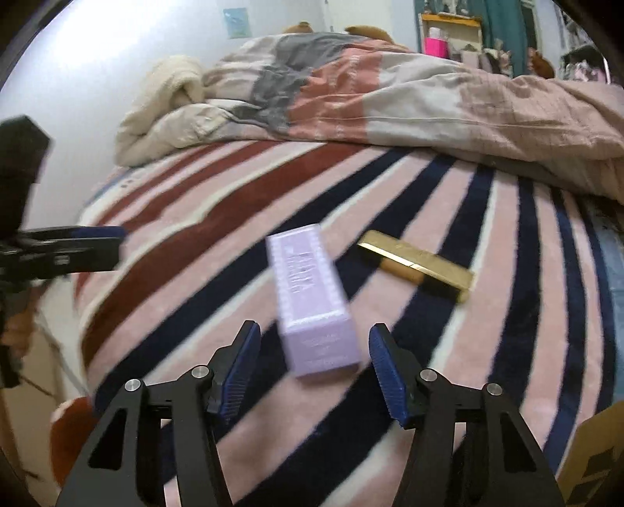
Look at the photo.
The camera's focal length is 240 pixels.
Determine whether the point at (121, 323) is positioned at a distance of less than 7 cm from the camera.
no
How far away does the point at (287, 310) sit from the point where this was shot?
about 12.6 cm
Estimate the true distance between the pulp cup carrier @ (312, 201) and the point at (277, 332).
not in the image
How far is it from the striped blanket @ (507, 312) over to the point at (397, 318)?
about 8.8 cm
Point to a lilac carton.
(312, 304)
